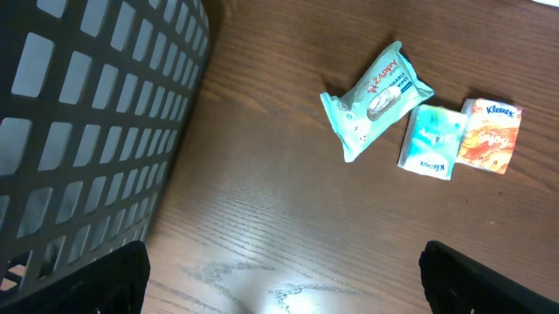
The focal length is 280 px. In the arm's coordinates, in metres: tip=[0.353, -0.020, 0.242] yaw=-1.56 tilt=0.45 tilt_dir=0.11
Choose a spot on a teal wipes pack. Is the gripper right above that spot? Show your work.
Teal wipes pack: pixel (389, 92)
Spot straight below the gripper: (291, 183)
Gap right in the image ~ 0.102 m
Gap up in the image ~ 0.102 m
Image right, in the arm's axes = (cos(yaw), sin(yaw)) = (cos(-1.56), sin(-1.56)) = (0.011, -1.000)
Image up, in the arm's axes = (-sin(yaw), cos(yaw)) = (1.000, 0.011)
Move = gap right * image right + gap up * image up = 0.102 * (0.011, -1.000) + 0.102 * (1.000, 0.011) = (0.103, -0.101) m
Target = tip + move = (0.353, -0.020) + (0.103, -0.101) = (0.456, -0.121) m
Length of the move = sqrt(0.103**2 + (-0.101)**2) = 0.144 m
Lined up (within 0.02 m)? 0.144 >= 0.02, so no
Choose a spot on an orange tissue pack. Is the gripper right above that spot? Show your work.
Orange tissue pack: pixel (490, 138)
Spot straight below the gripper: (291, 183)
Gap right in the image ~ 0.211 m
Gap up in the image ~ 0.055 m
Image right, in the arm's axes = (cos(yaw), sin(yaw)) = (cos(-1.56), sin(-1.56)) = (0.011, -1.000)
Image up, in the arm's axes = (-sin(yaw), cos(yaw)) = (1.000, 0.011)
Move = gap right * image right + gap up * image up = 0.211 * (0.011, -1.000) + 0.055 * (1.000, 0.011) = (0.057, -0.210) m
Target = tip + move = (0.353, -0.020) + (0.057, -0.210) = (0.410, -0.230) m
Length of the move = sqrt(0.057**2 + (-0.210)**2) = 0.218 m
Lined up (within 0.02 m)? 0.218 >= 0.02, so no
